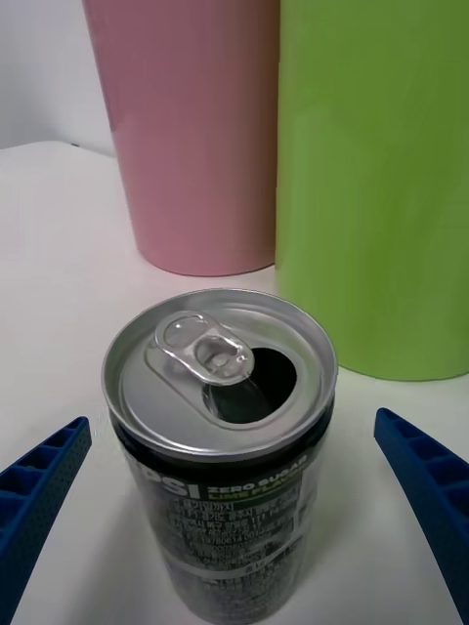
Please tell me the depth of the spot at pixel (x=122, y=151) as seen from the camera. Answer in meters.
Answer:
Somewhere near 0.276 meters.
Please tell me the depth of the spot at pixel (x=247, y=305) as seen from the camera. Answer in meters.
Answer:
Somewhere near 0.102 meters.
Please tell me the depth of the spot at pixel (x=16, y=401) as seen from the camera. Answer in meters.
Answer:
Somewhere near 0.210 meters.
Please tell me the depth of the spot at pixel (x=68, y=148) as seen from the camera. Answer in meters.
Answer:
Somewhere near 0.648 meters.
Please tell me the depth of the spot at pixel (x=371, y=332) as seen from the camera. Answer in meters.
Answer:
Somewhere near 0.201 meters.
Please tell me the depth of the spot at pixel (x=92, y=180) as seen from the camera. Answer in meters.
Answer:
Somewhere near 0.512 meters.
